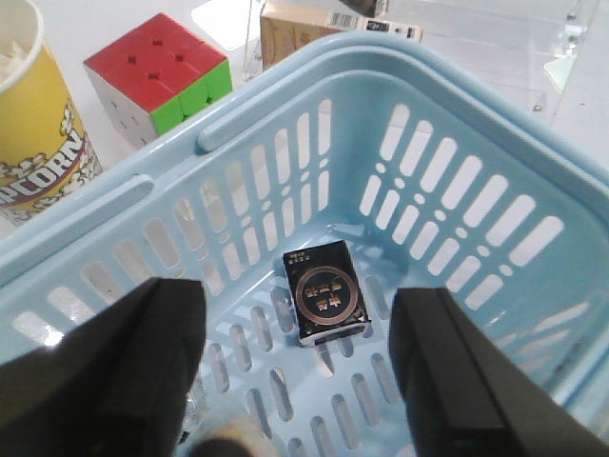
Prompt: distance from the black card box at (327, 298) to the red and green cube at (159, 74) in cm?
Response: 23.7 centimetres

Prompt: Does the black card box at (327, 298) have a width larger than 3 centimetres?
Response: yes

